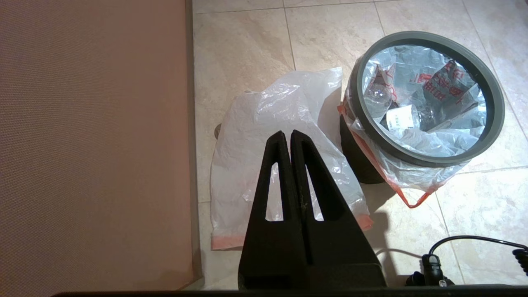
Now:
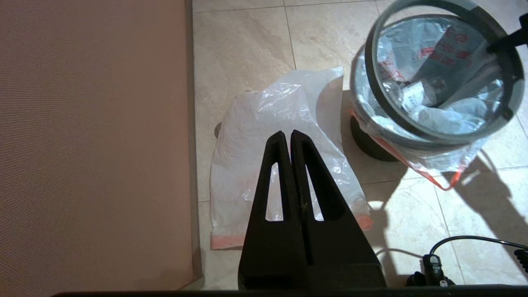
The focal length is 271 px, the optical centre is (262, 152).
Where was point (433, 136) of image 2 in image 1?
moved
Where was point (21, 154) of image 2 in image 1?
[23, 154]
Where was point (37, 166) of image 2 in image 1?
[38, 166]
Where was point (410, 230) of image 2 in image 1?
[410, 230]
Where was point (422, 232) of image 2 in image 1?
[421, 233]
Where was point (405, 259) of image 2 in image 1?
[405, 259]
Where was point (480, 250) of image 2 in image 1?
[480, 250]
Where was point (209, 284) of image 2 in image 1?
[209, 285]
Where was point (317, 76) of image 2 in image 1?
[317, 77]
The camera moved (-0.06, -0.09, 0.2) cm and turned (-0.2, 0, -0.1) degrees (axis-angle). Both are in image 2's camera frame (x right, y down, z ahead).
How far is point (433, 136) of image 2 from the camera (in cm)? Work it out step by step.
In image 1: it moved, so can't triangulate
Depth ~ 38.3 cm
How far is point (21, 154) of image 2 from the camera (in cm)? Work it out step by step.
In image 1: (23, 154)
Lens distortion: small
Corrected for the turn = (23, 154) rotated by (0.2, 0, 0.1) degrees = (23, 153)
Disparity in x = 23 - 21 = 2 px, too small to triangulate
Depth ~ 19.2 cm
